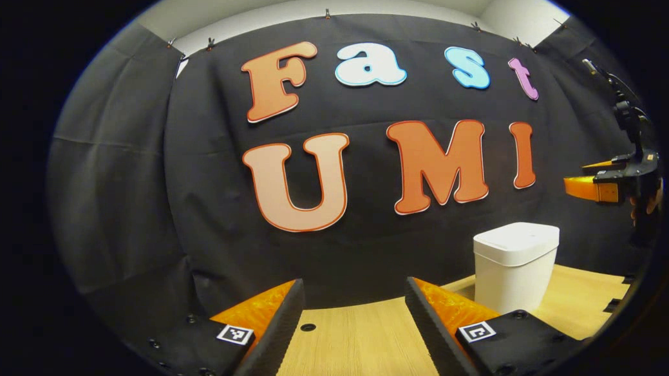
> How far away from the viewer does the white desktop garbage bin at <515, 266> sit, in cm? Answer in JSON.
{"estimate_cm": 28.5}
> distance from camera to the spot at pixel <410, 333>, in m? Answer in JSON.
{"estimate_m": 0.414}
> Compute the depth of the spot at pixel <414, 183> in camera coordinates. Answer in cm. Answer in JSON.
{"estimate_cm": 56.8}
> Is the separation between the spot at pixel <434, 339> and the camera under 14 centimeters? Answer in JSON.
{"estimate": true}
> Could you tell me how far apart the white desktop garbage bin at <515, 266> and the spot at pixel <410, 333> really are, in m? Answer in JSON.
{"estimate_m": 0.356}
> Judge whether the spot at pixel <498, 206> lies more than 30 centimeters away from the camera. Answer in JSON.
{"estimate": true}
